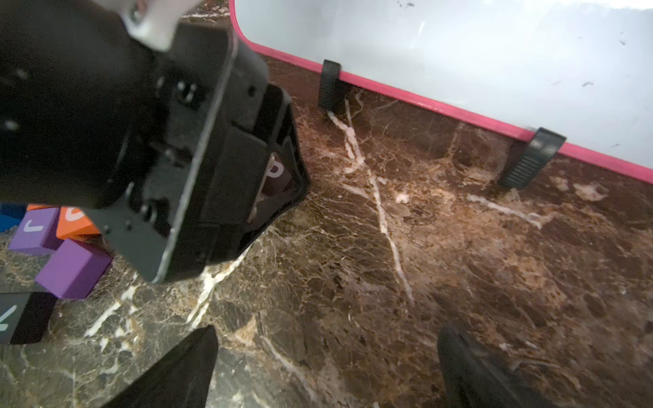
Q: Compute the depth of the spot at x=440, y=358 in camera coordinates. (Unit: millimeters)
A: 93 millimeters, roughly.
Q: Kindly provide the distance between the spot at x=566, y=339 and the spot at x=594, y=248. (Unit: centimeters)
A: Roughly 5.2 centimeters in a straight line.
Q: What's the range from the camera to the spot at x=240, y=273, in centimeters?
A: That's 15.2 centimeters.
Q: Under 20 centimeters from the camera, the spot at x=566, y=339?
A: yes
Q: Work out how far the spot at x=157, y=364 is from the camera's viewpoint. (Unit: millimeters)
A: Close to 72 millimeters.
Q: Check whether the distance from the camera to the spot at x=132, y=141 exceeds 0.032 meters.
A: yes
